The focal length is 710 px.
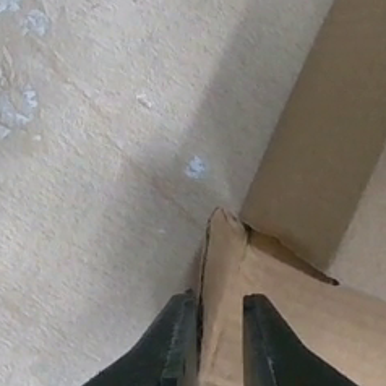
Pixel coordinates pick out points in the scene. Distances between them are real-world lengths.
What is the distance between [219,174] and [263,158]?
0.47 inches

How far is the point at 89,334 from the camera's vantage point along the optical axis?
174mm

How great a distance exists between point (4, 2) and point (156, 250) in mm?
68

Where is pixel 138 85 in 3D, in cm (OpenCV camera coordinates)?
(-1.3, -2.6, 16.8)

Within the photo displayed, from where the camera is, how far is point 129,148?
0.556ft

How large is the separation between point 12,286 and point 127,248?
0.028 meters

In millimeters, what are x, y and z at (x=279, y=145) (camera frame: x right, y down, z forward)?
(21, -12, 171)

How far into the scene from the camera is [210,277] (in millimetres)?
173

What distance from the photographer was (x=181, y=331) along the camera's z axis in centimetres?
11.8

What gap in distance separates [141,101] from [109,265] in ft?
0.132

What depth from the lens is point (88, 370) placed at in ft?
0.574

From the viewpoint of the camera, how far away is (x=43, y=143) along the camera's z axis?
165 mm

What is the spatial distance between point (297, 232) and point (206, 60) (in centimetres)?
5.1

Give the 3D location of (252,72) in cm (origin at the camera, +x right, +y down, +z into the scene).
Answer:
(1.5, -3.0, 17.4)

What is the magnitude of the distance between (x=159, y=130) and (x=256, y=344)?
7.2 centimetres

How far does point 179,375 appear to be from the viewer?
0.098 metres

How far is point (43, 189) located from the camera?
6.54 inches

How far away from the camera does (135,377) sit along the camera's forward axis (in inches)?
3.82
